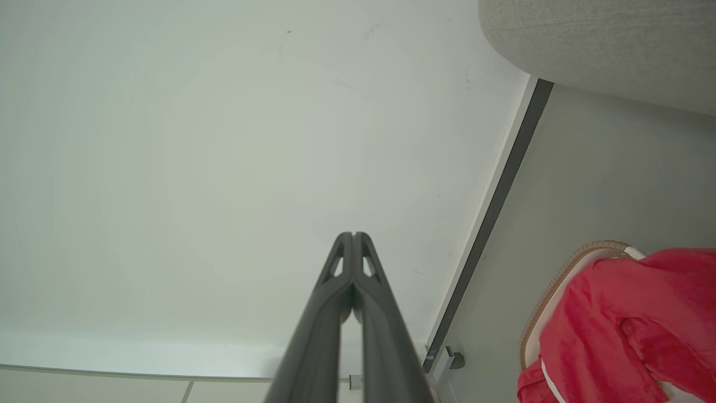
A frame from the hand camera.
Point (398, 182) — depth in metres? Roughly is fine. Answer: 0.73 metres
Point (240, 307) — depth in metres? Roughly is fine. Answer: 0.91 metres
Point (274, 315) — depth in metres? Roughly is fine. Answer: 0.94 metres
